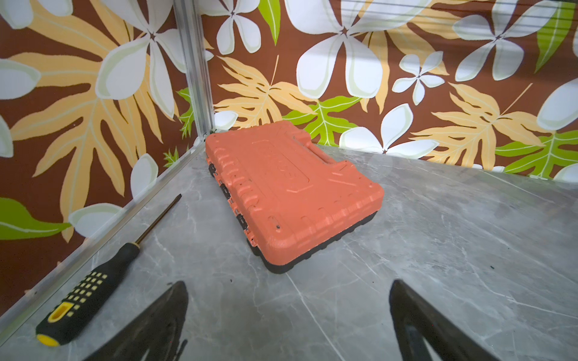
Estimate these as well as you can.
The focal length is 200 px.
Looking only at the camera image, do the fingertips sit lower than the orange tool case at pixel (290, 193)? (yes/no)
Yes
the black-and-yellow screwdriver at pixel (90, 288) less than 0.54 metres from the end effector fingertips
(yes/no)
Yes
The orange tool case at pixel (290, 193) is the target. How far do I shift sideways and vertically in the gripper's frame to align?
Right: 4 millimetres; down: 48 millimetres
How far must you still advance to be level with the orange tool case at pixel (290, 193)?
165 millimetres
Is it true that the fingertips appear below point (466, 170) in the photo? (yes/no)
Yes
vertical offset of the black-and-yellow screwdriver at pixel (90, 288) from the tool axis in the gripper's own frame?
Down: 86 millimetres
